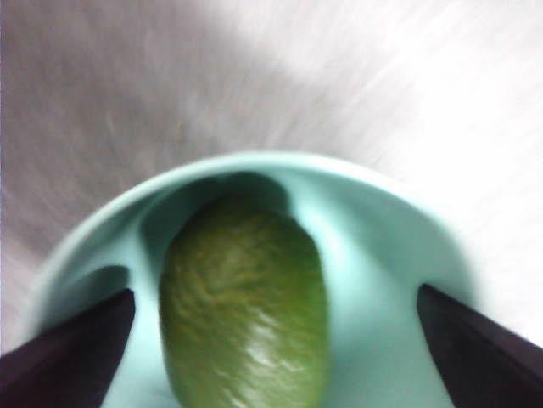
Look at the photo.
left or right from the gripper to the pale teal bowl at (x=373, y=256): right
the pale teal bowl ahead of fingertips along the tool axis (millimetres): 25
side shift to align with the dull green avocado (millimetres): left by 10
